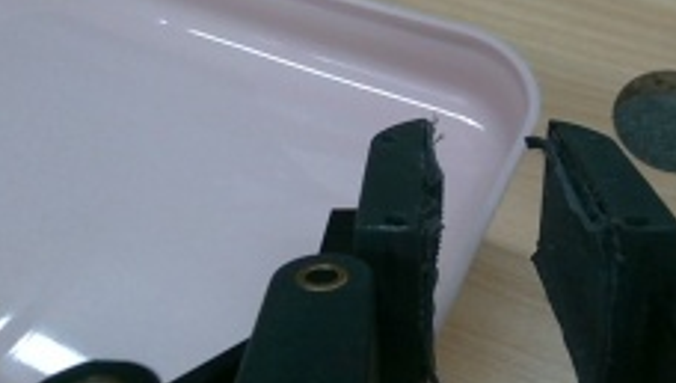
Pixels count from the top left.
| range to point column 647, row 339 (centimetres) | 7.4 |
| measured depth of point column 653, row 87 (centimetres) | 25.4 |
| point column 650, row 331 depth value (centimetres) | 7.4 |
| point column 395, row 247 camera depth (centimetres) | 7.4 |
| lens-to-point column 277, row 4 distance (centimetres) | 18.4 |
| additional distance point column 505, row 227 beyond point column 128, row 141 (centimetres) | 4.4 |
